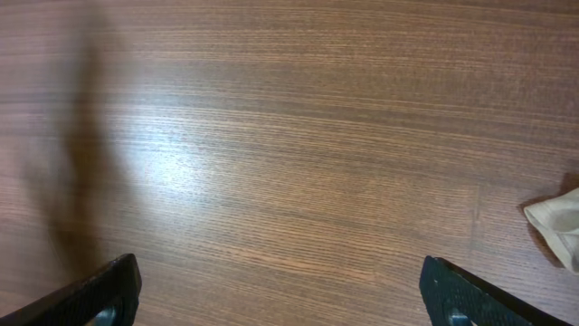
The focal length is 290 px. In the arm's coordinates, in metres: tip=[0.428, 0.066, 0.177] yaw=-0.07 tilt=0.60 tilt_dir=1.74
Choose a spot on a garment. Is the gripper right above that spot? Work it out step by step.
Garment: at (554, 214)
Spot straight below the gripper: (319, 228)
Error right in the image ≈ 0.188 m
Error up in the image ≈ 0.015 m
Image right, in the arm's axes = (cos(yaw), sin(yaw)) = (cos(-0.07), sin(-0.07)) = (0.998, -0.070)
Image up, in the arm's axes = (-sin(yaw), cos(yaw)) = (0.070, 0.998)
Move = error right · image right + error up · image up = 0.188 · (0.998, -0.070) + 0.015 · (0.070, 0.998) = (0.189, 0.002) m
Target = tip + move = (0.428, 0.066) + (0.189, 0.002) = (0.617, 0.068) m
Distance to move = √(0.189² + 0.002²) = 0.189 m
Lined up (within 0.02 m)? 0.189 ≥ 0.02, so no
